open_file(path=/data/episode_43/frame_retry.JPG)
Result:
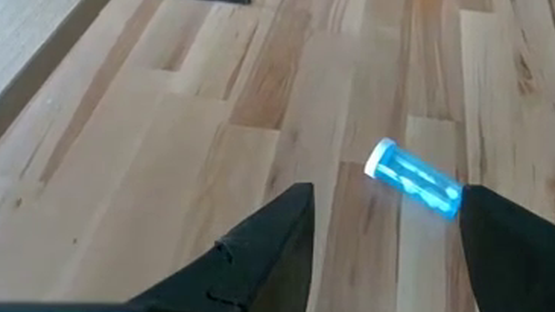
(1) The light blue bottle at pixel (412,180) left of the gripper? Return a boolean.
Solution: False
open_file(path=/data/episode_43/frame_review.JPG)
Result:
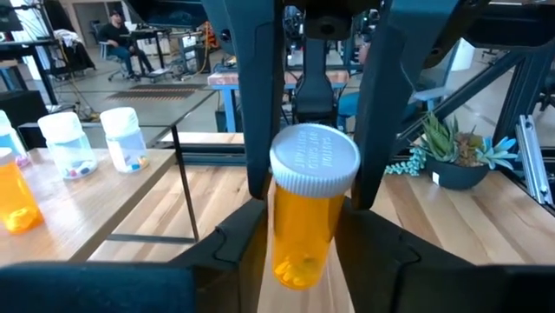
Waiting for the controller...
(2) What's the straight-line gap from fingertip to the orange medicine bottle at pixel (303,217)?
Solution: 21 millimetres away.
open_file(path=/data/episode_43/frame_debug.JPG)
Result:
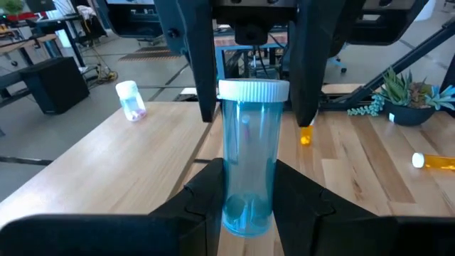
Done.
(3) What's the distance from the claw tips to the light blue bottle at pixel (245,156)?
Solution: 21 millimetres away.
